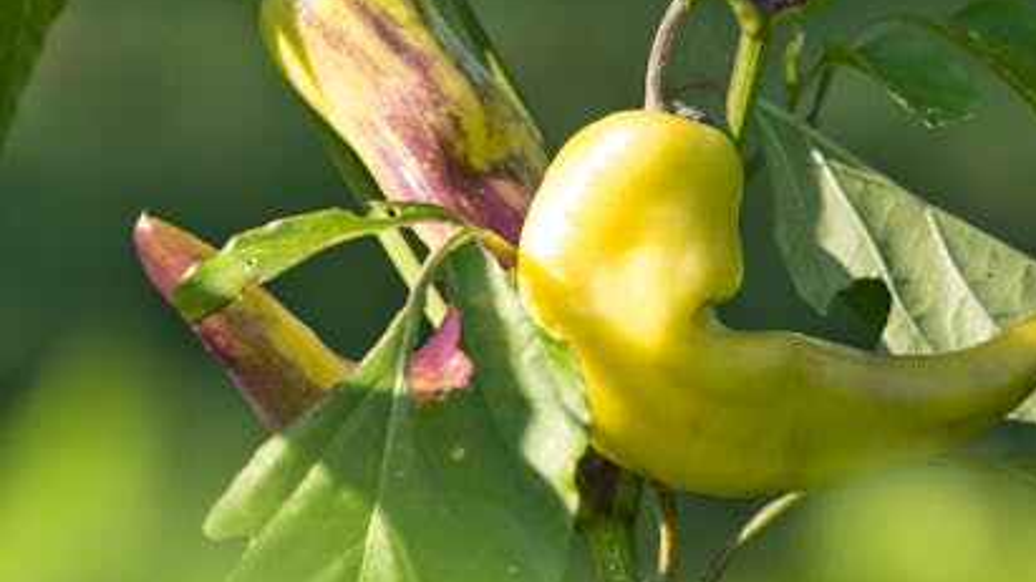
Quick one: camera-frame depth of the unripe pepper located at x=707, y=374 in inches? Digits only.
21.6
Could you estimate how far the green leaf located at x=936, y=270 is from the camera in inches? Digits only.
25.9
